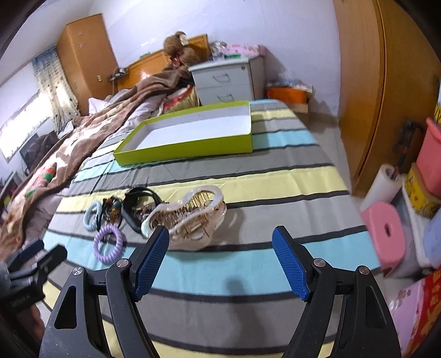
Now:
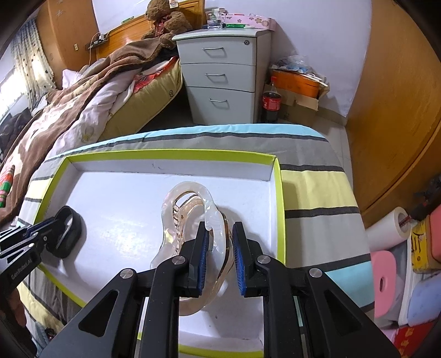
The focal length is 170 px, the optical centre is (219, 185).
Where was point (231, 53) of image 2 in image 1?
[233, 77]
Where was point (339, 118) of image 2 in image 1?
[332, 119]
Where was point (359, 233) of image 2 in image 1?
[297, 124]
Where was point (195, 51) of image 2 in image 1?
[207, 78]
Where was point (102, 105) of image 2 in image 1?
[142, 116]
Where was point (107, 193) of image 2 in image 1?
[174, 130]
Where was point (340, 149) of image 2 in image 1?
[334, 143]
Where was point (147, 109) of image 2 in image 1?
hidden
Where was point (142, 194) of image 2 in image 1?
[194, 126]
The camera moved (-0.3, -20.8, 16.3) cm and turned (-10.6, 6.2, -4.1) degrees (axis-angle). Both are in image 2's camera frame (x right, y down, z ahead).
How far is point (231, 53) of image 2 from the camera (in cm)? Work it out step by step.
In image 1: (233, 77)
Lens distortion: too large to triangulate
Estimated depth ≈ 56.4 cm
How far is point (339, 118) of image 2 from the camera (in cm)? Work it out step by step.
In image 1: (332, 119)
Lens distortion: too large to triangulate
Estimated depth ≈ 94.1 cm
